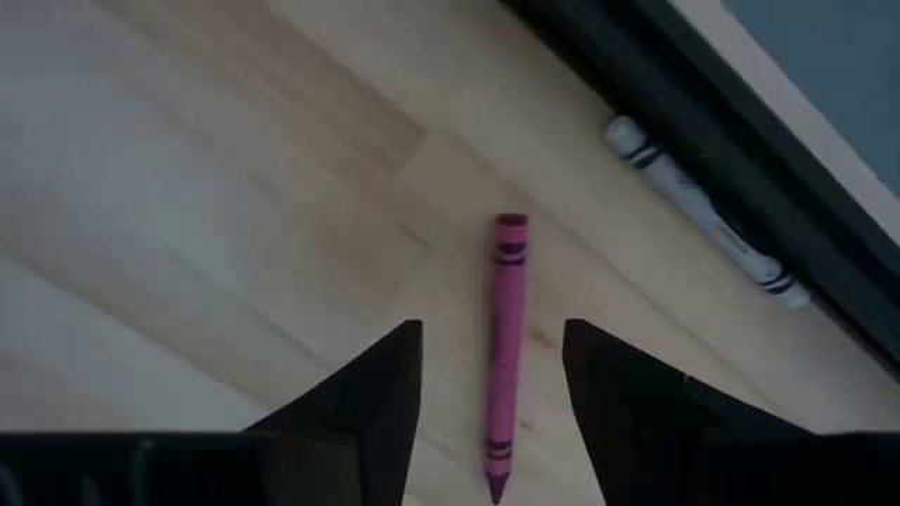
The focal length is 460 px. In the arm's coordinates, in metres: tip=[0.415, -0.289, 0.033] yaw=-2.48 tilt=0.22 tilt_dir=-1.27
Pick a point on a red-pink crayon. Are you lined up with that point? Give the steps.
Red-pink crayon: at (511, 239)
Going straight down, the gripper lands at: (483, 303)
Gap right in the image ~ 0.007 m
Gap up in the image ~ 0.020 m
Image right, in the arm's axes = (cos(yaw), sin(yaw)) = (cos(-2.48), sin(-2.48)) = (-0.789, -0.614)
Image up, in the arm's axes = (-sin(yaw), cos(yaw)) = (0.614, -0.789)
Move = gap right * image right + gap up * image up = 0.007 * (-0.789, -0.614) + 0.020 * (0.614, -0.789) = (0.007, -0.020) m
New position = tip + move = (0.415, -0.289) + (0.007, -0.020) = (0.422, -0.309) m
Length of the move = sqrt(0.007**2 + (-0.020)**2) = 0.021 m
Lined up (within 0.02 m)? 0.021 >= 0.02, so no
